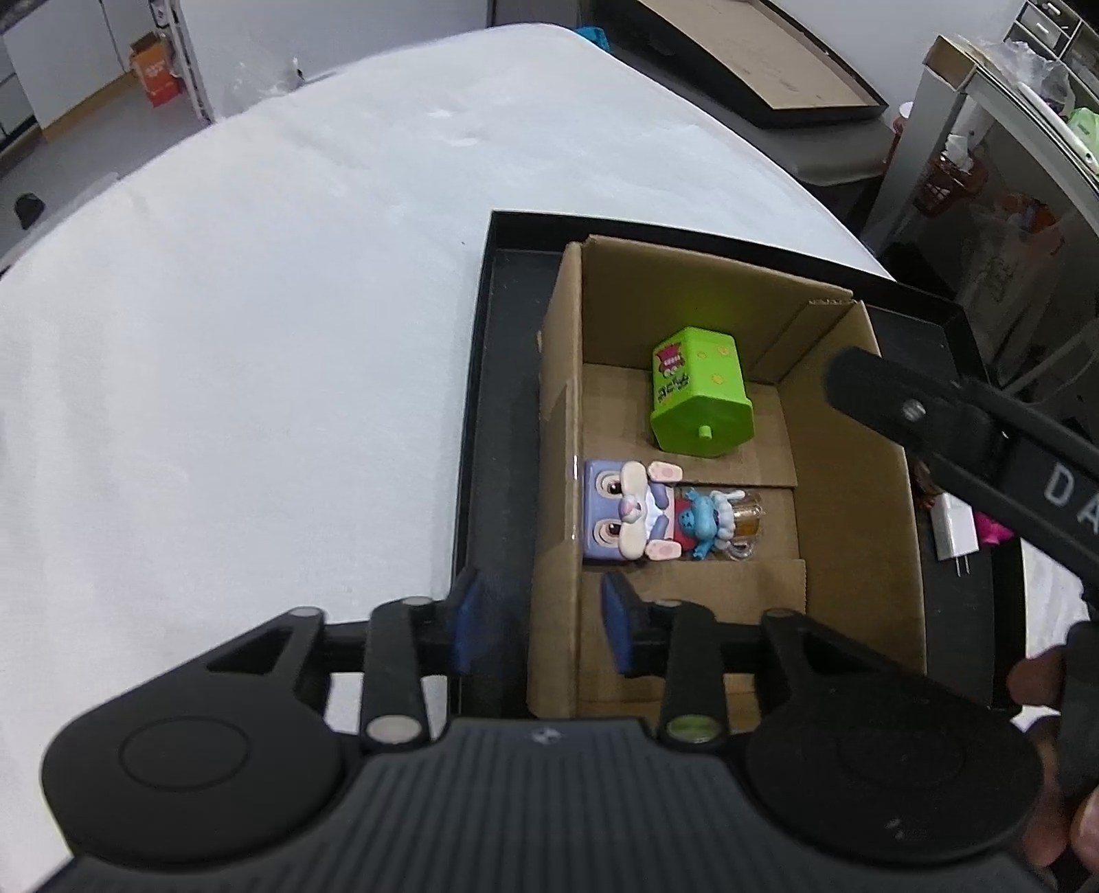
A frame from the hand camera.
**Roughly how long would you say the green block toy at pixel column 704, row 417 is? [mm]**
It comes to about 68mm.

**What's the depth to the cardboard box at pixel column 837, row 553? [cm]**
Close to 22.5cm.

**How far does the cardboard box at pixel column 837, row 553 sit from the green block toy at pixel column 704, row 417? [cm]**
That's roughly 9.9cm.

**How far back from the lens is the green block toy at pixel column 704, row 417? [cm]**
Around 24.0cm.

